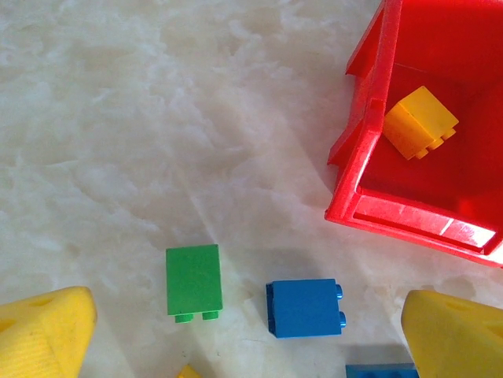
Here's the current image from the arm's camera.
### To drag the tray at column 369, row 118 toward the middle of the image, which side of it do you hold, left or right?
left

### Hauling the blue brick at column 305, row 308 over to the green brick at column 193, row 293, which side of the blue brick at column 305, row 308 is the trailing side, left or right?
right

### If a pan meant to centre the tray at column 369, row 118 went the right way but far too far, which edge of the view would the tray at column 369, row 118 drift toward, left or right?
left

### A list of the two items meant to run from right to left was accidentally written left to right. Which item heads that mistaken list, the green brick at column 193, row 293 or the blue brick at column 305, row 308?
the green brick

